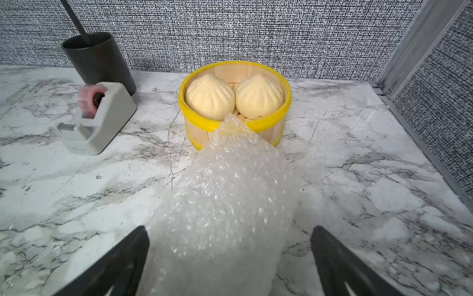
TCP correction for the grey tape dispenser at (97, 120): left 0.201 meters and up 0.006 meters
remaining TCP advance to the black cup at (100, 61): 0.244 meters
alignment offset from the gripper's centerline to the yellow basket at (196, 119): left 0.043 meters and up 0.022 meters
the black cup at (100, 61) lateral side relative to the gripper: left
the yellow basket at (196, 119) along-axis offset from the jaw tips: 0.133 meters
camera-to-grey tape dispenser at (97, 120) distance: 0.248 meters
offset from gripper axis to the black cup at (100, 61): left 0.223 meters and up 0.079 meters
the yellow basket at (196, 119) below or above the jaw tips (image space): above
